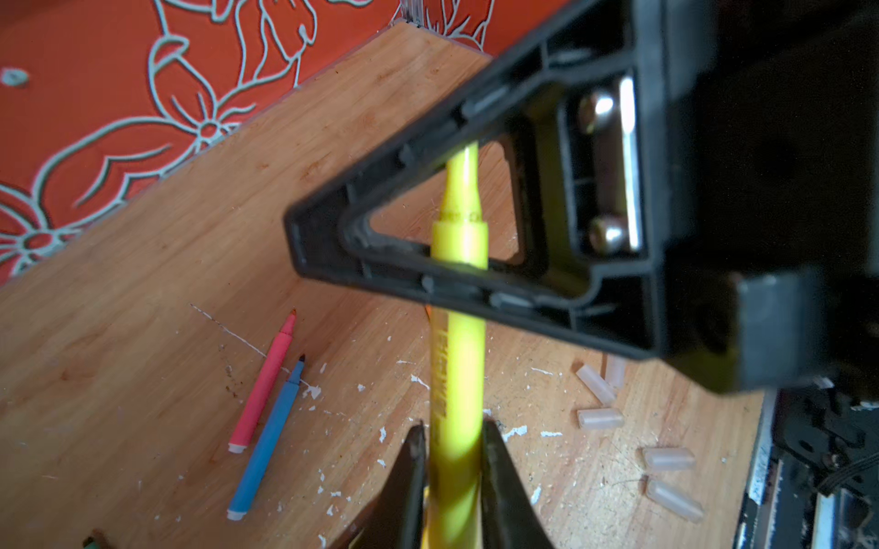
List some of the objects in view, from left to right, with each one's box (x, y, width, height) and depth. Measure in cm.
blue marker: [227, 355, 78, 166]; 24.4 cm
pink marker: [228, 309, 69, 144]; 26.5 cm
translucent plastic tube: [576, 365, 40, 42]; 28.4 cm
translucent plastic tube: [577, 409, 47, 21]; 27.3 cm
translucent plastic tube: [642, 447, 54, 26]; 25.8 cm
translucent plastic tube: [646, 477, 59, 46]; 24.5 cm

